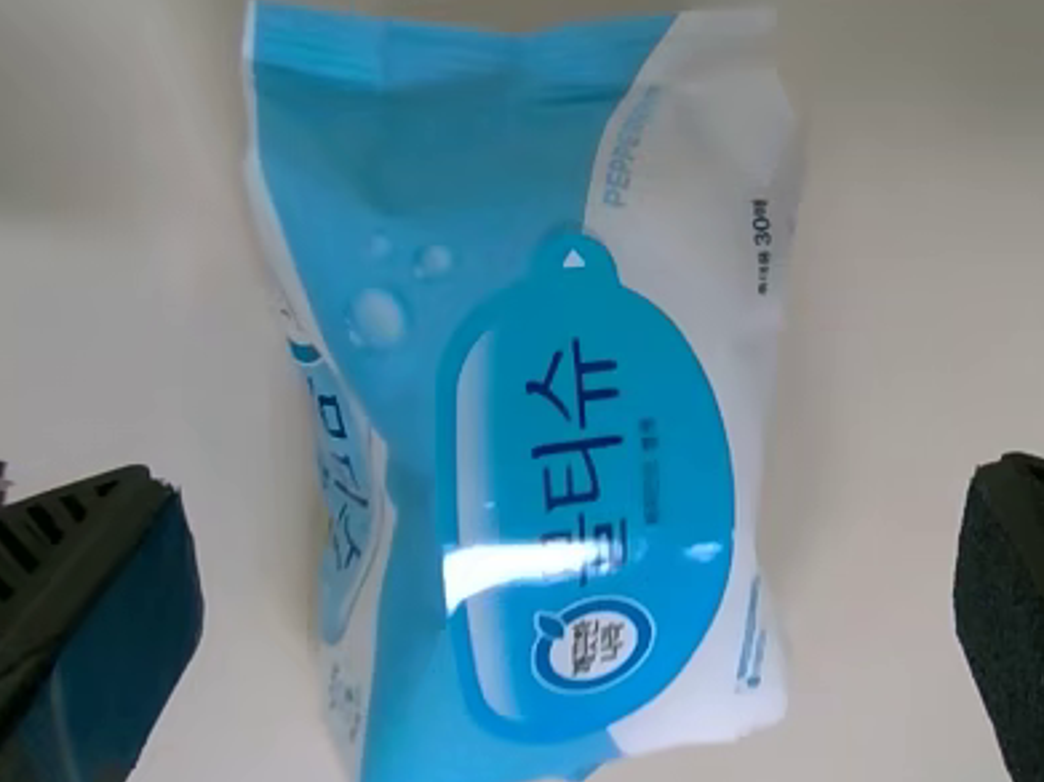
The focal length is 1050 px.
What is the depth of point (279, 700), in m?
0.205
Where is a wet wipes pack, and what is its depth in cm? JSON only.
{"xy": [527, 230], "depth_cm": 13.9}
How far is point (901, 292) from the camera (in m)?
0.231
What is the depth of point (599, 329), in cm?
14.3
